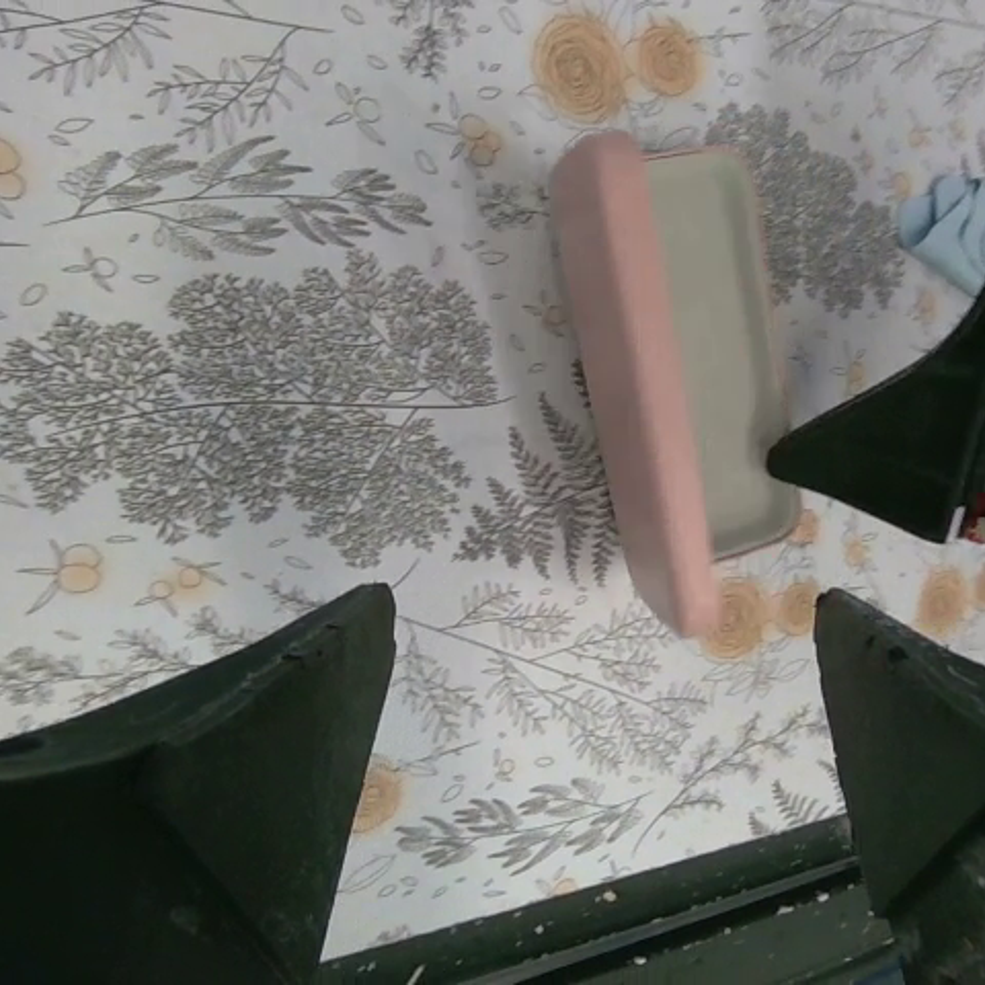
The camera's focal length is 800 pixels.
Along the camera's viewing axis, the small light blue cloth @ column 957, row 226 is 0.402 m out.
Taking its longest dimension, the pink lid @ column 614, row 271 measures about 0.165 m.
The distance from the small light blue cloth @ column 957, row 226 to the pink lid @ column 614, row 271 is 0.239 m.
Relative to the camera, the pink lid @ column 614, row 271 sits at a depth of 0.253 m.
